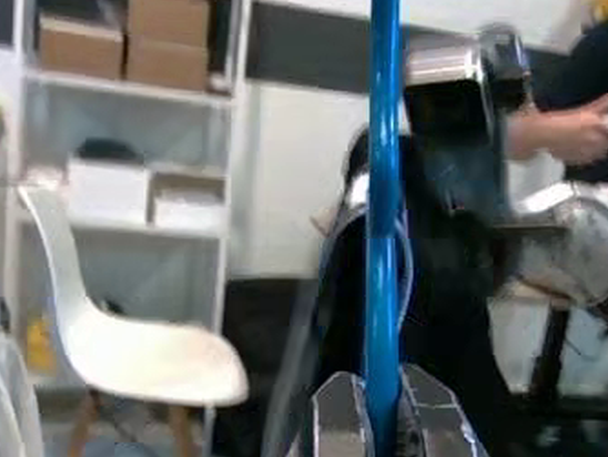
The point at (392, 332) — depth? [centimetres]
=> about 10.0 cm
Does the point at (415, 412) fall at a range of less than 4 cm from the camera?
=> no
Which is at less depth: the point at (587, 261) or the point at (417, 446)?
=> the point at (417, 446)
